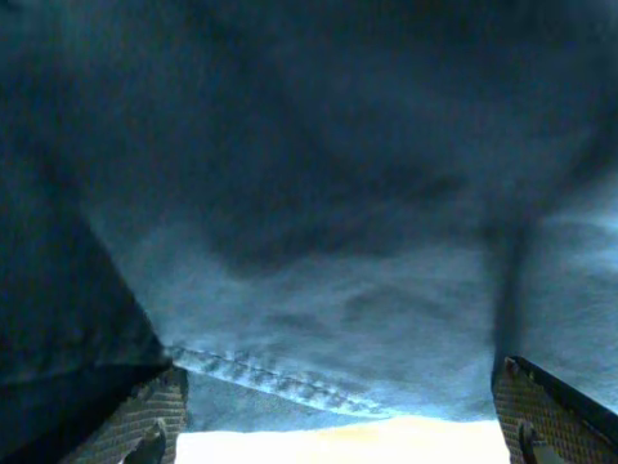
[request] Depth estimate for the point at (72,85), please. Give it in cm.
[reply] 8.7 centimeters, roughly.
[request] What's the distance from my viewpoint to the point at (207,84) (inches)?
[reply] Looks like 3.5 inches.
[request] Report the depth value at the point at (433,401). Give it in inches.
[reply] Maybe 4.7 inches.
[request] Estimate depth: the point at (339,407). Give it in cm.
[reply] That's 11.3 centimeters.
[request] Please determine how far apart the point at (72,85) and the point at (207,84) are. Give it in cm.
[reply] approx 2.6 centimeters
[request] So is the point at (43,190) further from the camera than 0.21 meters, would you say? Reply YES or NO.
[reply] NO
